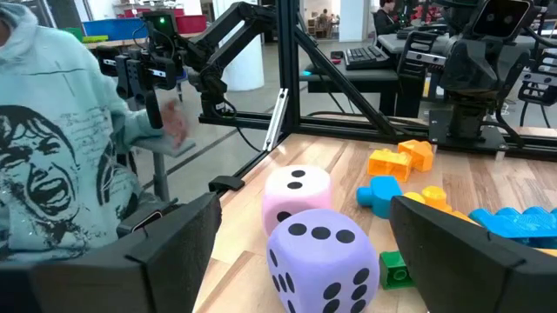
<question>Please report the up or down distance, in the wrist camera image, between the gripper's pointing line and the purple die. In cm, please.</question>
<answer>9.7 down</answer>
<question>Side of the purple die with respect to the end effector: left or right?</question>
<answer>right</answer>
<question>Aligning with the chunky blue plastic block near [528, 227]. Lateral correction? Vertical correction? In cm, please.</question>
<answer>26.1 to the right, then 12.2 down</answer>
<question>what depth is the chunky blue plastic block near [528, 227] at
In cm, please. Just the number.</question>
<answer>30.6</answer>
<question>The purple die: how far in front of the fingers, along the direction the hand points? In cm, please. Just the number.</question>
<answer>8.9</answer>
